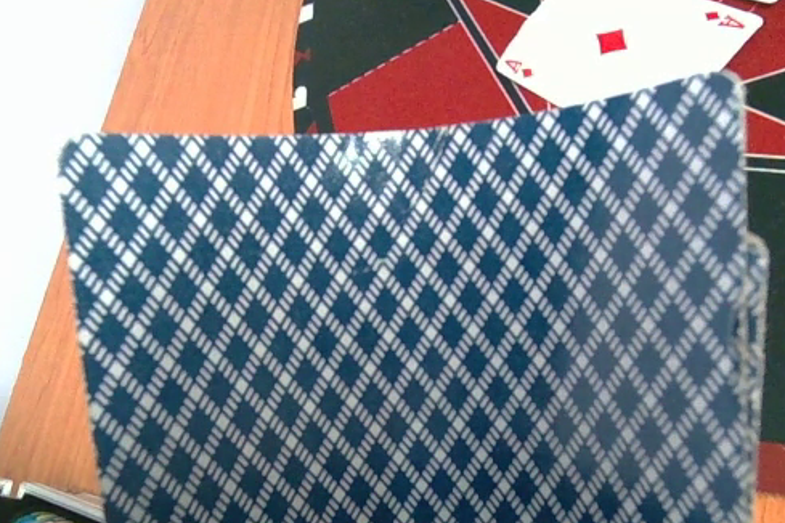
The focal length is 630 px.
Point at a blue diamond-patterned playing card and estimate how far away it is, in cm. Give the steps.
Location: (426, 381)
Edges: (99, 453), (757, 390)
Apparent size = sqrt((757 - 99)^2 + (453 - 390)^2) = 661 px
Real size ≈ 5.8 cm
Distance from the camera = focal length * real size / apparent size = 630 * 5.8 / 661 = 5.5 cm
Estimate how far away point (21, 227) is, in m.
0.43
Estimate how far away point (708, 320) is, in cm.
5.1
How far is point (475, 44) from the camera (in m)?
0.29
